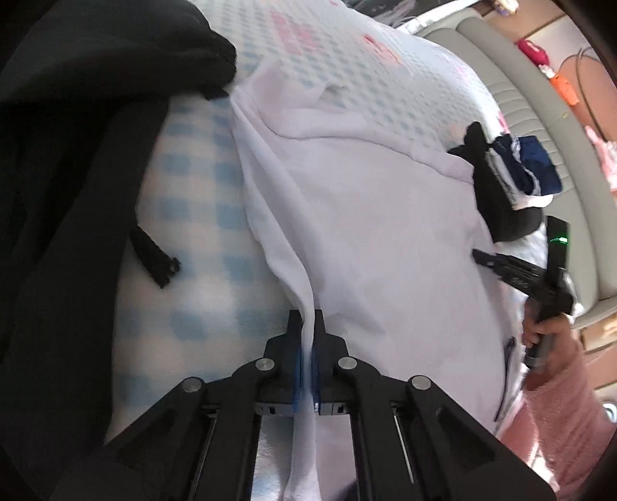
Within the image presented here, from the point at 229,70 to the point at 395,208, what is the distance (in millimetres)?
151

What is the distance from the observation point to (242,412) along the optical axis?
0.053 m

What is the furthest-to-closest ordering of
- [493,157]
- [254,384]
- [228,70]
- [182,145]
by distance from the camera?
[493,157] → [228,70] → [182,145] → [254,384]

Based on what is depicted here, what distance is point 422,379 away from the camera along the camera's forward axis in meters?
0.059

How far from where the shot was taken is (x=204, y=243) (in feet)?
0.272

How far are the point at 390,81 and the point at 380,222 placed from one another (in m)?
0.285

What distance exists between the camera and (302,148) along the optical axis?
13.7 centimetres

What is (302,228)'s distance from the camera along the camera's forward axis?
0.356ft

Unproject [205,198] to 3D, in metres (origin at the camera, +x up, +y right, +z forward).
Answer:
(0.023, -0.039, 0.088)

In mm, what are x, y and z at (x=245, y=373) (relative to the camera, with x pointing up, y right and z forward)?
(-37, -18, 67)

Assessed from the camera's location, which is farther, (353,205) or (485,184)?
(485,184)

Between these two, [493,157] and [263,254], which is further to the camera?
[493,157]

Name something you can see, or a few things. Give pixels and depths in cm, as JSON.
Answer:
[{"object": "white garment", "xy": [378, 215], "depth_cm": 14.8}, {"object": "checked bed", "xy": [185, 215], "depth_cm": 8.1}]

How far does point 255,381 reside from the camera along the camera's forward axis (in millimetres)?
64

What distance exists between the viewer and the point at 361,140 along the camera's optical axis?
0.547 ft

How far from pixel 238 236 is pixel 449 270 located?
0.170 m

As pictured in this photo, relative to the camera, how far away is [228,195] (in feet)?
0.311

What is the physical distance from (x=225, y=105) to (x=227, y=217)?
0.075 m
